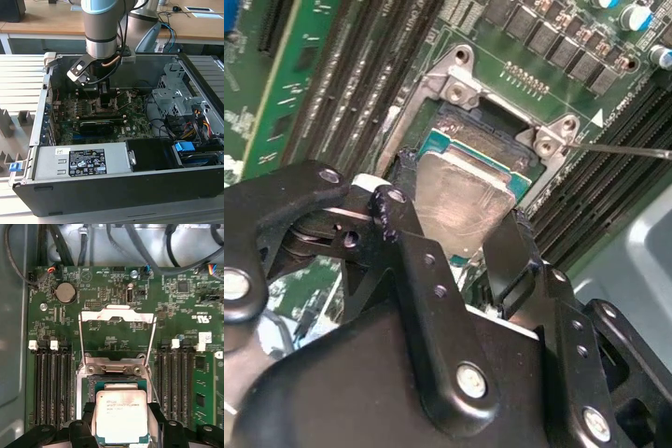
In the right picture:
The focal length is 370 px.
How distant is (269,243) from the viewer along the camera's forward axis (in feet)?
0.259

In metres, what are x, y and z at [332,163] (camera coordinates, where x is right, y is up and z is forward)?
(-0.054, 0.028, 0.172)

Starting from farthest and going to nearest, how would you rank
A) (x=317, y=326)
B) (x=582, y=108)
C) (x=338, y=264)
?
(x=317, y=326)
(x=338, y=264)
(x=582, y=108)

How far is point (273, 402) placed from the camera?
0.050 meters

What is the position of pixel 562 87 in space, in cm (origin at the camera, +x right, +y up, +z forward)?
(4.8, 5.7, 15.6)

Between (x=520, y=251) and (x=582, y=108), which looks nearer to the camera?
(x=520, y=251)

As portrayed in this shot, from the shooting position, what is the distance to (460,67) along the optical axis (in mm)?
150

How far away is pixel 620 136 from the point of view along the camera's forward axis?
0.552 feet

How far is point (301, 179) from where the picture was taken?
0.094 meters

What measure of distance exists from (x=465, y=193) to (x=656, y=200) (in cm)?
10.7

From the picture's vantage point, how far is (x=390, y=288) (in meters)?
0.088

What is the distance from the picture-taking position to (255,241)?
69 mm

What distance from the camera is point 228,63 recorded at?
14.9cm

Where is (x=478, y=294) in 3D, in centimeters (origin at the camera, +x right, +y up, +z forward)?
(1.7, -4.0, 21.5)

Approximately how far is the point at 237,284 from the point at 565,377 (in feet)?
0.208

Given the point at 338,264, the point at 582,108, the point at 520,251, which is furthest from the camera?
the point at 338,264

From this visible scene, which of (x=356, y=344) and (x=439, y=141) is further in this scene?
(x=439, y=141)

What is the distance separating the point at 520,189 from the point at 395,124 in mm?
62

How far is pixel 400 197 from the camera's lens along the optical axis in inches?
4.39

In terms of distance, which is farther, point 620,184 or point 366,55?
point 620,184

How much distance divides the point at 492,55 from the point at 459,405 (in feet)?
0.439
